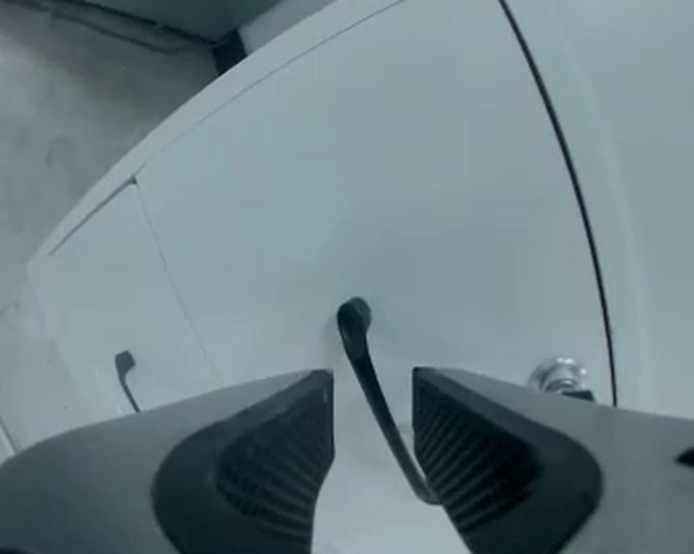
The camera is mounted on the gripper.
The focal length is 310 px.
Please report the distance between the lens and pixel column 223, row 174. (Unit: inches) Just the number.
4.8
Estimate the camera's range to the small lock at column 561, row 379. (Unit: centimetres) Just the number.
10.1
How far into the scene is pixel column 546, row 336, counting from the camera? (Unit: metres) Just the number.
0.100
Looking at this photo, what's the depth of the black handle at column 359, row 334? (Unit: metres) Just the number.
0.112
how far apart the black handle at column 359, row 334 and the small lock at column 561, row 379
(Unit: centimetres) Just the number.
7.7
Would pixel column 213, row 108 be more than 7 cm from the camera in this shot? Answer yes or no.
Yes.
